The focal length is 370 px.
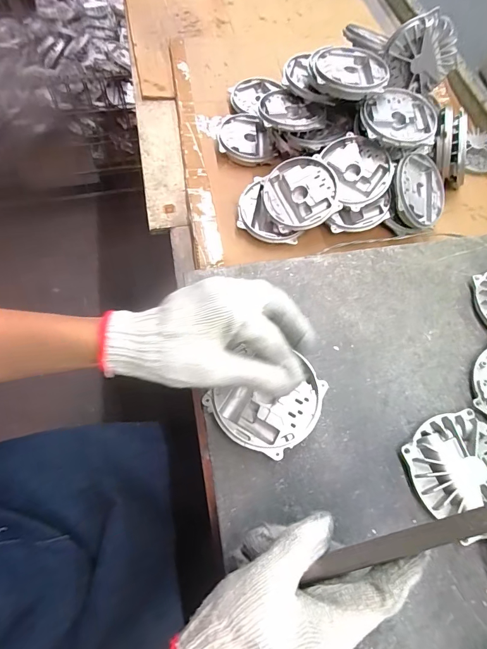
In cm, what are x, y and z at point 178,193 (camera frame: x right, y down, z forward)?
(-10.6, -21.5, 60.1)

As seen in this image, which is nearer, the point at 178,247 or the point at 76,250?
the point at 178,247

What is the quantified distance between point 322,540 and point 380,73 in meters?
0.614

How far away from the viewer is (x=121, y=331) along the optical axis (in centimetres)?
28.6

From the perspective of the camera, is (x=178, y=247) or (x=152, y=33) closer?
(x=178, y=247)

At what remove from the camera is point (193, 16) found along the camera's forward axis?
2.723ft

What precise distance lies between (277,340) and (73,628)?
36.2cm

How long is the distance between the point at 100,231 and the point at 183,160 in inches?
39.17

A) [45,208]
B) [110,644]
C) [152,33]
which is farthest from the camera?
[45,208]

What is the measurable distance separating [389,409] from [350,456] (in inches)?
2.68

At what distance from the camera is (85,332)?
0.974ft

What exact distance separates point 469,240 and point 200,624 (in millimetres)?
533

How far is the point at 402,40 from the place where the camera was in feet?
1.794

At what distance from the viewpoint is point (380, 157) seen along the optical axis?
544 millimetres

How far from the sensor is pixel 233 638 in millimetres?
241

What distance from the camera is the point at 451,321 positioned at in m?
0.443

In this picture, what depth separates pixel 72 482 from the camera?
0.423 metres

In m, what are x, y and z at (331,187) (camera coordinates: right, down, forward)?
(0.128, -0.199, 0.531)

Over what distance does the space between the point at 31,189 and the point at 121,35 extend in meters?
0.632

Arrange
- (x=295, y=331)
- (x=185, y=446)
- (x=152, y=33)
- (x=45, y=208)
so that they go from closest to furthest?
(x=295, y=331)
(x=185, y=446)
(x=152, y=33)
(x=45, y=208)

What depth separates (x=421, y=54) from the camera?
0.557 meters

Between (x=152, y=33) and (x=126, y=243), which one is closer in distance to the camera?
(x=152, y=33)

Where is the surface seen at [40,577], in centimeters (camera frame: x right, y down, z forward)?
(-20.5, 25.5, 36.9)
